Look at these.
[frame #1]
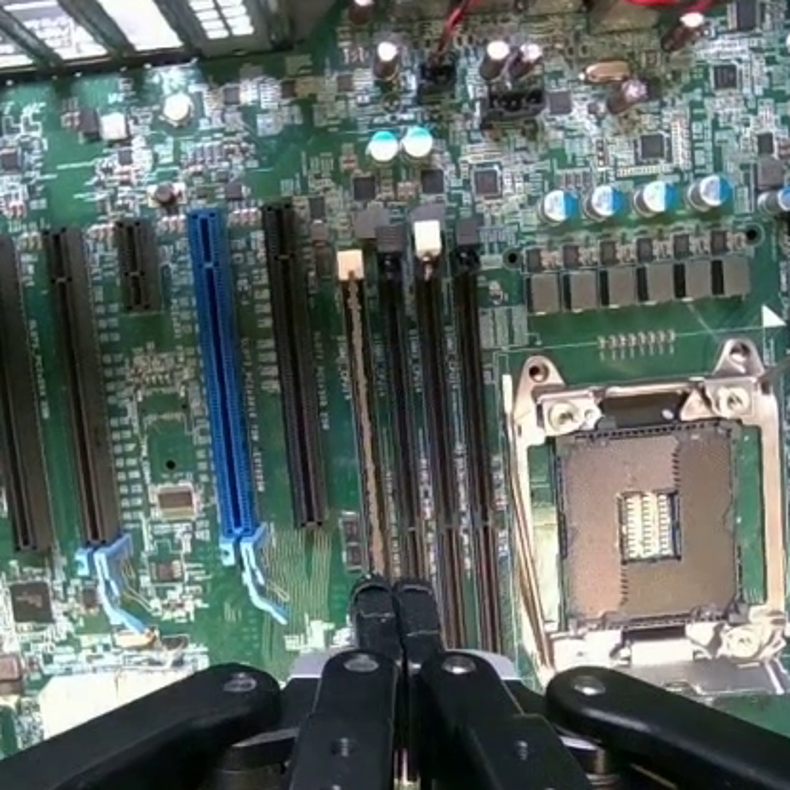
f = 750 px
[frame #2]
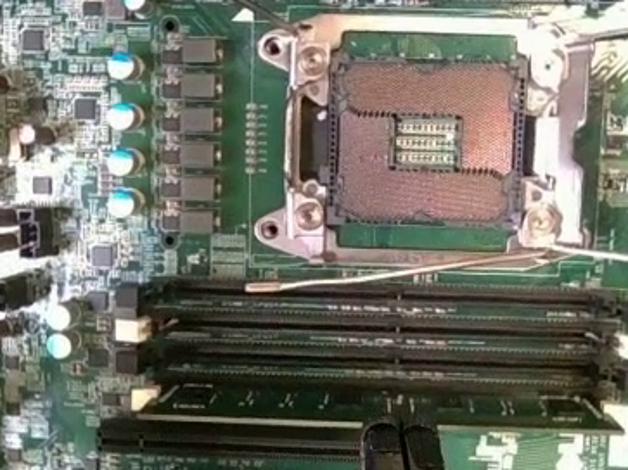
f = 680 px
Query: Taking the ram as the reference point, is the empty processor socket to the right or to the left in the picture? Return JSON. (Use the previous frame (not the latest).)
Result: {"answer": "right"}
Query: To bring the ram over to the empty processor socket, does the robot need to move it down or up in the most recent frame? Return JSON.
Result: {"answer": "up"}
